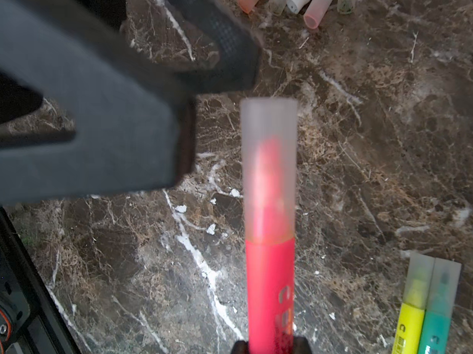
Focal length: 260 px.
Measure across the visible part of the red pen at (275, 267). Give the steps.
Real span ≈ 1.4 cm
Edge pixels: (246, 267), (293, 267)
Span in pixels = 293 − 246 = 47 px
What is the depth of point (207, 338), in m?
0.23
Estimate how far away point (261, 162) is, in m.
0.07
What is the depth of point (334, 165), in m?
0.22
